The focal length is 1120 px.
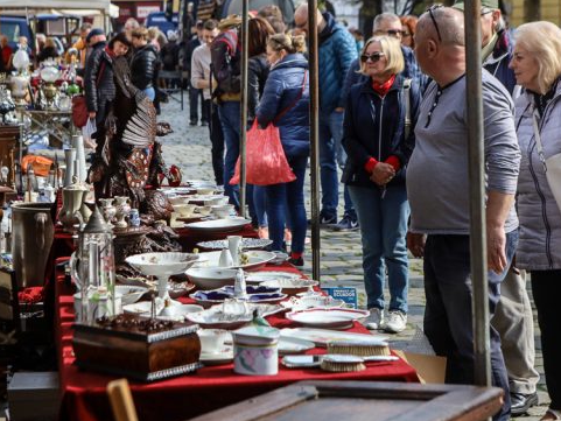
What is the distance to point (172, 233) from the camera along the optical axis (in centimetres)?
499

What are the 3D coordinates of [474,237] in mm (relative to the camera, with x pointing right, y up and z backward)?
(636, -88, -3736)

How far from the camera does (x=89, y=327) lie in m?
3.28

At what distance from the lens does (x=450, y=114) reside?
4.22 meters

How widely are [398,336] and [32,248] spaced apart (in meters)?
2.42

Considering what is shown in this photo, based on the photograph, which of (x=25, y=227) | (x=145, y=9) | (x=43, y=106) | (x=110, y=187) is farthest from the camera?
(x=145, y=9)

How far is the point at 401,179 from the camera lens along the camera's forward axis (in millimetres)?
6419

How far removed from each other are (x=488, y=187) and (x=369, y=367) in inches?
44.6

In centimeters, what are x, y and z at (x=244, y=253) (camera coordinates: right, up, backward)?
(-16, -19, -501)

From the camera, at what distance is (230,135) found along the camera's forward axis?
33.5 feet

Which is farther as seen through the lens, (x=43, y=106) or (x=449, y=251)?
(x=43, y=106)

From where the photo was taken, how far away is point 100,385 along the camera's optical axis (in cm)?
315

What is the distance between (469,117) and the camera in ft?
12.0

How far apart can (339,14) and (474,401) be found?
46291 mm

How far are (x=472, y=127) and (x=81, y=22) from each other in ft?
108

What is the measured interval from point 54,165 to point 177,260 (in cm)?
542

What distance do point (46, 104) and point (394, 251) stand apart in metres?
8.28

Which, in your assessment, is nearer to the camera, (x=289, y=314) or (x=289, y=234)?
(x=289, y=314)

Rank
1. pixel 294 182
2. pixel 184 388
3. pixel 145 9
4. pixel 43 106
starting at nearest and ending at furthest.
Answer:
1. pixel 184 388
2. pixel 294 182
3. pixel 43 106
4. pixel 145 9

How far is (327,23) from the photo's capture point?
9638mm

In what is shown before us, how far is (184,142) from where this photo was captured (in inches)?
729

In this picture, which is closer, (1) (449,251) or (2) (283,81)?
(1) (449,251)

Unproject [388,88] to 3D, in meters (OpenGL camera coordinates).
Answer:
(0.63, 0.71, -6.54)
